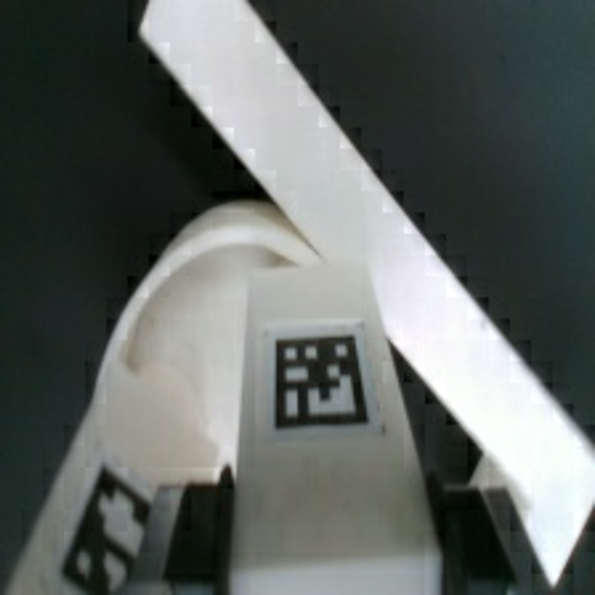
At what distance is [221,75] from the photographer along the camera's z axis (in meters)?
0.115

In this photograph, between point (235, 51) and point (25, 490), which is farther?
point (25, 490)

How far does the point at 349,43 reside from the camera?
145mm

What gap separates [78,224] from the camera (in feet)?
0.489

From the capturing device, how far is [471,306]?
0.432 ft

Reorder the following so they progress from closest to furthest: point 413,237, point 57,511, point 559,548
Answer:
point 57,511 < point 413,237 < point 559,548

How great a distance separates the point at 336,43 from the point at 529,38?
69 mm

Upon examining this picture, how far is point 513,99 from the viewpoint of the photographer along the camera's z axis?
0.497ft

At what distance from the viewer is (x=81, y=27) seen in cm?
13.9

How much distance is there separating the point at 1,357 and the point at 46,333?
18mm

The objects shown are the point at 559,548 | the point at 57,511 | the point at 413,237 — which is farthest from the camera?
the point at 559,548

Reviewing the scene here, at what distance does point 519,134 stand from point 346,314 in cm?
9.9

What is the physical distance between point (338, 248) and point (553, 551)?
101 millimetres

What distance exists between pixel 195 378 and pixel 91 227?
0.156 feet

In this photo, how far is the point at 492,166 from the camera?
0.155 meters

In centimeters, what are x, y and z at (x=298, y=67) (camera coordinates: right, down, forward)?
(-0.1, -4.4, 14.5)

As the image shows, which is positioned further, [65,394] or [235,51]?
[65,394]

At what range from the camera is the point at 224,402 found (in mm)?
154

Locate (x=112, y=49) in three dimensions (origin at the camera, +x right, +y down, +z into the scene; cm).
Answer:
(-6.3, -4.6, 14.0)

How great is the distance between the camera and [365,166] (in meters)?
0.122

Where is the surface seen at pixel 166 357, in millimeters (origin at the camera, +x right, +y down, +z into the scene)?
(-47, 13, 145)

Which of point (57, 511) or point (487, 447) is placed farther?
point (487, 447)

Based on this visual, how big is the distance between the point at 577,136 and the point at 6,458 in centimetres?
22.6
